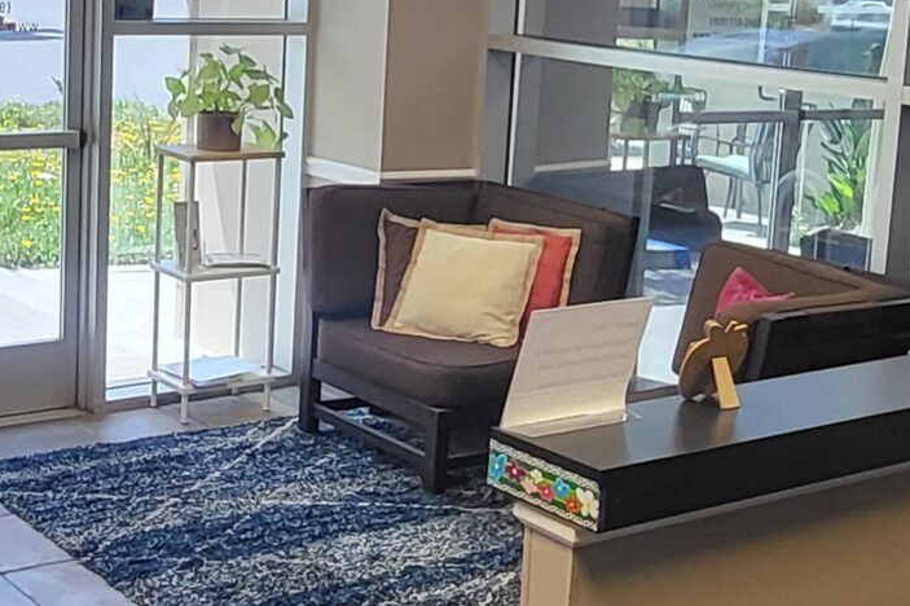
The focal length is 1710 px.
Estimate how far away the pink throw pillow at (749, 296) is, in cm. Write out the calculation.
Opposite edges: (716, 299), (788, 299)
Actual span ≈ 19.7 cm
Apparent span = 788 - 716 = 72 px
Depth = focal length × actual span / apparent span = 1710 × 19.7 / 72 = 467.9 cm
